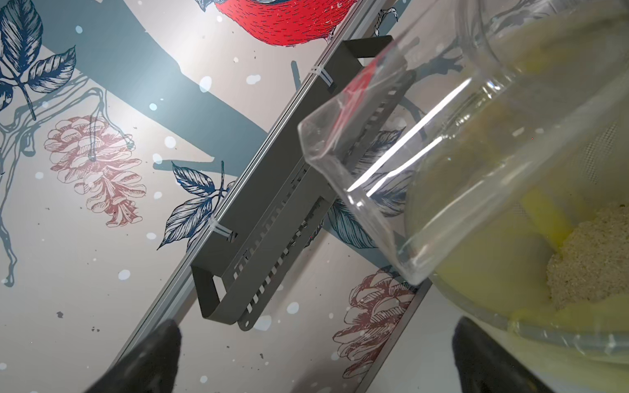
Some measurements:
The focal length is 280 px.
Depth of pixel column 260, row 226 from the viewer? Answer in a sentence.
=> Pixel column 260, row 226 sits about 17.6 in away.
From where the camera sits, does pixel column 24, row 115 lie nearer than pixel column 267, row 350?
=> yes
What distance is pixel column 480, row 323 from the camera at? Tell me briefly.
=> Close to 8.1 in.
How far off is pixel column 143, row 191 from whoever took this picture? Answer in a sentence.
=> I'd say 17.5 in.
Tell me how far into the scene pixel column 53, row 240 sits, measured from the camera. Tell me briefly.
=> Estimated at 16.5 in.
